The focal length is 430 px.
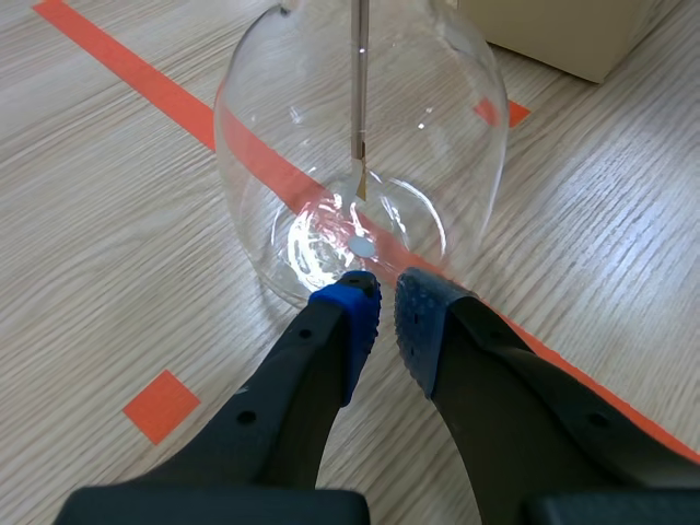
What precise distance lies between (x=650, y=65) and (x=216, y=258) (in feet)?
0.859

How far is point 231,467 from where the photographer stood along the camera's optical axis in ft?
0.191

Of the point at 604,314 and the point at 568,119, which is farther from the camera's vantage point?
the point at 568,119

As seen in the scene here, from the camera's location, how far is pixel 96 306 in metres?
0.175

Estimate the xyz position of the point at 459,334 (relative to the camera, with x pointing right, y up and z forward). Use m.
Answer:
(0.024, -0.014, 0.096)

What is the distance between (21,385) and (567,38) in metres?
0.301

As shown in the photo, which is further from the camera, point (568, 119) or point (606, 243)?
point (568, 119)

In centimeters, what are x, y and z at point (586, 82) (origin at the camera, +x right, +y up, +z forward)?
(13.0, 10.6, 23.8)

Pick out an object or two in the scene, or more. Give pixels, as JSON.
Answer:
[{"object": "thin metal rod", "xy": [360, 77]}, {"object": "flask", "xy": [361, 164]}]

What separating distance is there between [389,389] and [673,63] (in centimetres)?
25.0

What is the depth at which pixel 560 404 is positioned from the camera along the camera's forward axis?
2.70 inches

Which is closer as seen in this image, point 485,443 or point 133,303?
point 485,443

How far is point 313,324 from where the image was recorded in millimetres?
95

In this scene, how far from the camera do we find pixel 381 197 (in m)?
0.184

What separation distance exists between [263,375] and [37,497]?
0.119 metres

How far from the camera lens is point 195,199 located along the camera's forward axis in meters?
0.204

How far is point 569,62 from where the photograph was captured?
0.237 m

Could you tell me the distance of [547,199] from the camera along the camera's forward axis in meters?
0.194
